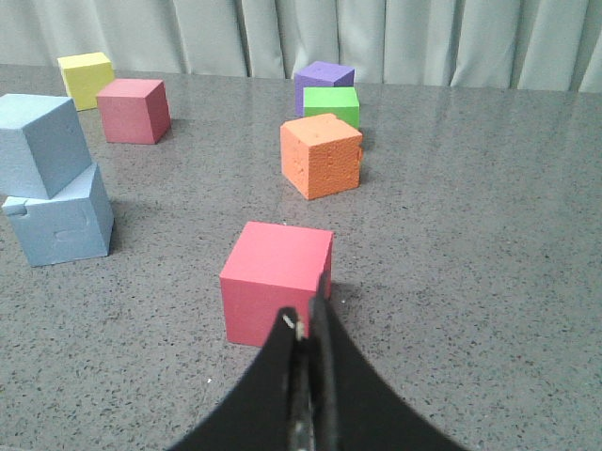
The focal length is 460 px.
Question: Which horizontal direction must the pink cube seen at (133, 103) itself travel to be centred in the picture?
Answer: right

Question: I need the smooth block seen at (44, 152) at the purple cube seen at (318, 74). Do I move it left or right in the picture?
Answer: right

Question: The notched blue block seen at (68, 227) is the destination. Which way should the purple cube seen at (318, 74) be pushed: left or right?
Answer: left

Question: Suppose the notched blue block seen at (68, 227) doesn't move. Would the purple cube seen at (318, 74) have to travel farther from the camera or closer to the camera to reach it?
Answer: closer

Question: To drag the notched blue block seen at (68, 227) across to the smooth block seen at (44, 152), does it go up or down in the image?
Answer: up

